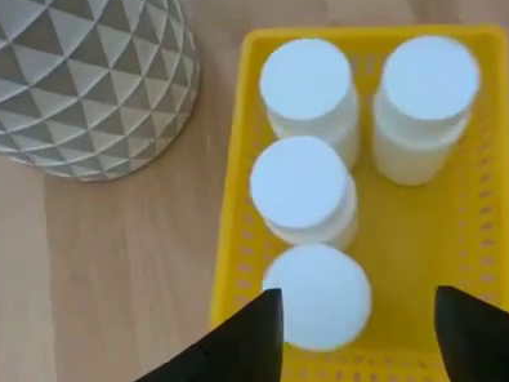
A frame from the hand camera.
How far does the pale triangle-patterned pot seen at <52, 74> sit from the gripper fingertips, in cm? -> 14.1
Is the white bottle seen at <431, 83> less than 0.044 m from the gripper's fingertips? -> Nope.
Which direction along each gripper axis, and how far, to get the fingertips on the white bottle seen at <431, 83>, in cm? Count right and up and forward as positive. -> [3.1, 5.3, 6.5]
